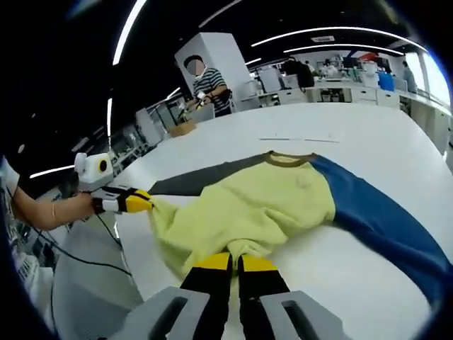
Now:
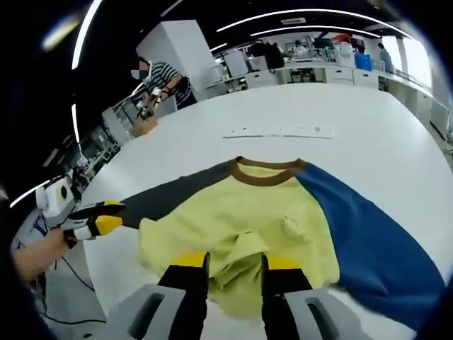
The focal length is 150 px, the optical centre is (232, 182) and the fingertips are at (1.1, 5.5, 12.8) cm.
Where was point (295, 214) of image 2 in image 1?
[307, 183]
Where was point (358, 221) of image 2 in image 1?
[352, 189]
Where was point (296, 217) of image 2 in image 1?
[308, 184]
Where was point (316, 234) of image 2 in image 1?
[320, 193]
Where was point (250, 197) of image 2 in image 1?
[277, 173]
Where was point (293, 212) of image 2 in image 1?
[305, 182]
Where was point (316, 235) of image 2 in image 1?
[321, 193]
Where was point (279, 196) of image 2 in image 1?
[297, 173]
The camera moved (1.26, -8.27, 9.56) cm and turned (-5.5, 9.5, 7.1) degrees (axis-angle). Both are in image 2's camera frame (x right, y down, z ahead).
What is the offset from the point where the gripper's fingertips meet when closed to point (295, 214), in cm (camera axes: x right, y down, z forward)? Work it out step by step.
In image 1: (307, 183)
Lens distortion: too large to triangulate
Depth ≈ 17.6 cm
Right of the camera ≈ 8.0 cm
Down from the camera ≈ 4.0 cm
From the fingertips = (right, down, depth) − fingertips = (8.0, 4.0, 17.6) − (1.1, 5.5, 12.8) = (6.9, -1.5, 4.8) cm
Between the fingers? no
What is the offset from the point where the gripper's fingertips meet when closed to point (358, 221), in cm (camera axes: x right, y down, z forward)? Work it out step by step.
In image 1: (352, 189)
Lens distortion: too large to triangulate
Depth ≈ 13.4 cm
Right of the camera ≈ 15.8 cm
Down from the camera ≈ 4.9 cm
From the fingertips = (right, down, depth) − fingertips = (15.8, 4.9, 13.4) − (1.1, 5.5, 12.8) = (14.7, -0.6, 0.6) cm
Between the fingers? no
